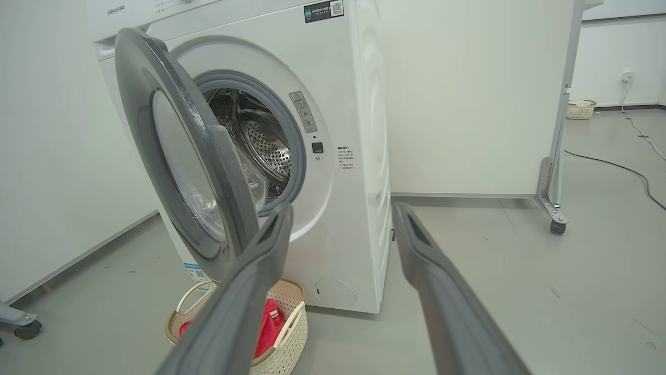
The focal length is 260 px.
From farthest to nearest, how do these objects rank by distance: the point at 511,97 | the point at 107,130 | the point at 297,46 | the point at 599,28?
the point at 599,28, the point at 107,130, the point at 511,97, the point at 297,46

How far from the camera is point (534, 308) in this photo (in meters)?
0.636

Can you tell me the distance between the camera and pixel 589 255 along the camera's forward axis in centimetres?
75.9

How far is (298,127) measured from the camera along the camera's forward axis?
0.525 meters

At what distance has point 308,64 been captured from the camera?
0.445 m

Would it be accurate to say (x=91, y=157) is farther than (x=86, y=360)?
Yes

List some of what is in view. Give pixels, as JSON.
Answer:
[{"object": "drum", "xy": [266, 146]}]

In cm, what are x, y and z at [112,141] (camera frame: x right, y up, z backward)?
(-99.3, 30.2, -112.3)

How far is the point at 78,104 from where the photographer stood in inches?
39.26

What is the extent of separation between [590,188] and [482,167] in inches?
23.56

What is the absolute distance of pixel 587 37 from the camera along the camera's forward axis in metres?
2.298

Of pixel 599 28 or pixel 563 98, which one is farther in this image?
pixel 599 28

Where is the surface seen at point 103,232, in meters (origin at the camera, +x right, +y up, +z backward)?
(-1.025, -0.105, -1.117)

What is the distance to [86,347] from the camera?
0.720m

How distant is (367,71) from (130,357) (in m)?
0.938

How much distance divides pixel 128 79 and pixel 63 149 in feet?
2.825

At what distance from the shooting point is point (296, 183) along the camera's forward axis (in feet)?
1.902

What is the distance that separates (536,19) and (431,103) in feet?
1.224
